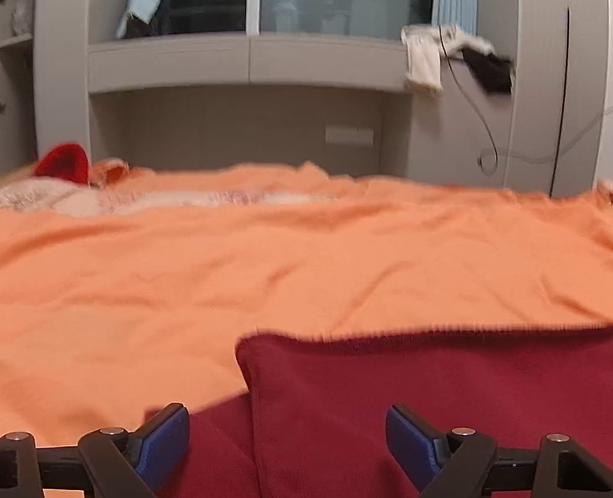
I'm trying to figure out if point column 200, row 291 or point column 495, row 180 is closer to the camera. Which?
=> Point column 200, row 291 sits closer.
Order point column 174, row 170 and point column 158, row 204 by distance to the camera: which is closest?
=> Point column 158, row 204, it seems.
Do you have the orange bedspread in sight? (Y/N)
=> Y
